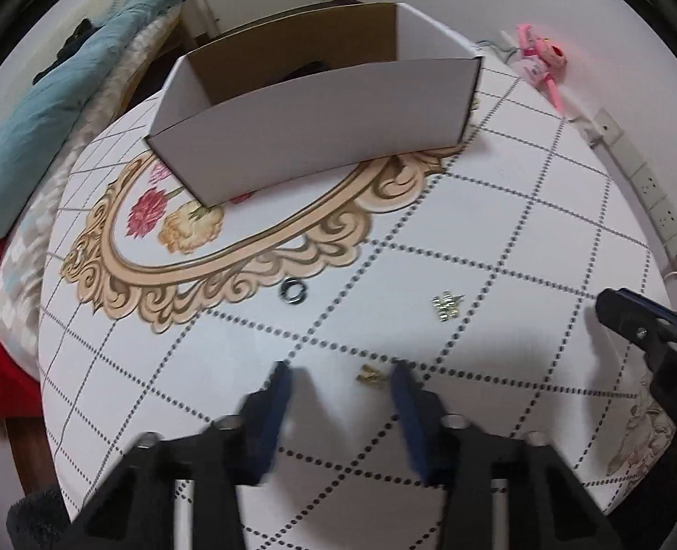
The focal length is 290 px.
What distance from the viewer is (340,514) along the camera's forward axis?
3.96 inches

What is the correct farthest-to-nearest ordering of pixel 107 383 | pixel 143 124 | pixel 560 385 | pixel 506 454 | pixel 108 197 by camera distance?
pixel 143 124
pixel 108 197
pixel 107 383
pixel 560 385
pixel 506 454

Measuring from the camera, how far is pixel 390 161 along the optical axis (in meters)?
0.165

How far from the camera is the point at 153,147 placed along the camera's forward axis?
0.112m

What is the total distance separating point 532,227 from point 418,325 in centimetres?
9.5

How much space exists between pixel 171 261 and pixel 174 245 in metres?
0.012

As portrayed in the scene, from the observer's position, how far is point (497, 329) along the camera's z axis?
123mm

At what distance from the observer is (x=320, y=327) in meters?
0.135

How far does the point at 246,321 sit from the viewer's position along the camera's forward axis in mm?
140

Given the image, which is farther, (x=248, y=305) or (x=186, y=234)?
(x=186, y=234)

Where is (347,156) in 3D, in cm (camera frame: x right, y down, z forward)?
(0.5, -7.1, 16.0)

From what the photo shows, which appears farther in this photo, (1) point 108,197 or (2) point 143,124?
(2) point 143,124

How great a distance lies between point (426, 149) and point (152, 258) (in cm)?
19.5

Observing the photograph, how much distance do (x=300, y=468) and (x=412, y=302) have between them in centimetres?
9.8

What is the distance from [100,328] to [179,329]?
84 millimetres

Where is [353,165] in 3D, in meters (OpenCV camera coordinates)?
(0.009, -0.068, 0.167)

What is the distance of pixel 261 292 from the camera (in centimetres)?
14.5

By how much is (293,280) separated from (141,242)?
0.127 metres

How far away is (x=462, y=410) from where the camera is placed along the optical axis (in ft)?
0.369

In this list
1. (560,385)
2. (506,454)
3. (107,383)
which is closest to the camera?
(506,454)

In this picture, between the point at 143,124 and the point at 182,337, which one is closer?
the point at 182,337

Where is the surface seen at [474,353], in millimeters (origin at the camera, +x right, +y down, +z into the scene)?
(65, 36, 121)

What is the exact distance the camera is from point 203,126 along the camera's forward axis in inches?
4.46
